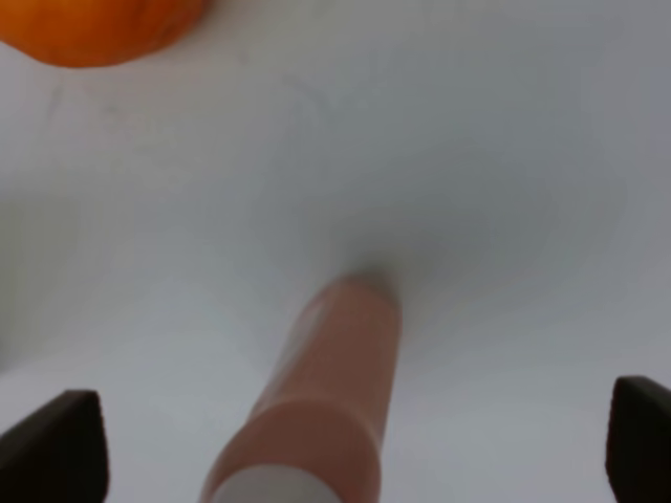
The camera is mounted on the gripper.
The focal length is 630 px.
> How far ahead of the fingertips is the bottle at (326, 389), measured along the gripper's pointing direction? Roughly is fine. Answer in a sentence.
The forward offset of the bottle at (326, 389) from the gripper's fingertips along the gripper's axis is 0.03 metres.
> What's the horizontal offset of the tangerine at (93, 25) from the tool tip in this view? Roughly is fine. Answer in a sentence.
Measured left/right from the fingertips, the tangerine at (93, 25) sits 0.06 metres left.
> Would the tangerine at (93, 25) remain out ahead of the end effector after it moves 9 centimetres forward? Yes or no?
No
